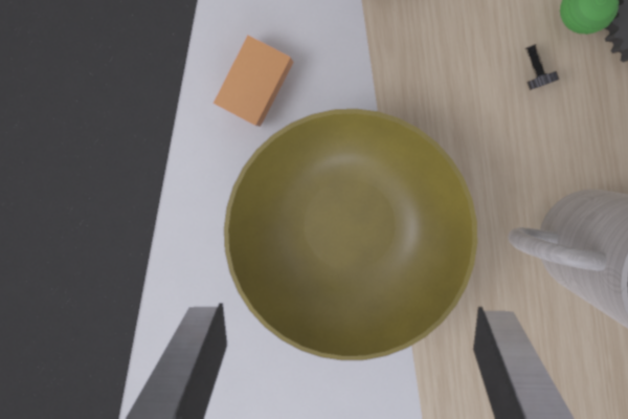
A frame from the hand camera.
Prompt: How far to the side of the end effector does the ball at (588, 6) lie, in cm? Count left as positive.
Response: -14.5

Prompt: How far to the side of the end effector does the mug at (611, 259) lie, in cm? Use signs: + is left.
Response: -13.1

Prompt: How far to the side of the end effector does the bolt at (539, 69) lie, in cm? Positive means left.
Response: -12.4

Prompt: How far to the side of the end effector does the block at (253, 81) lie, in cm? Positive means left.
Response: 6.3

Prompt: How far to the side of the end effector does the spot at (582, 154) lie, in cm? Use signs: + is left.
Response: -15.9

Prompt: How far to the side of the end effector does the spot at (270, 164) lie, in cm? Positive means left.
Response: 5.0

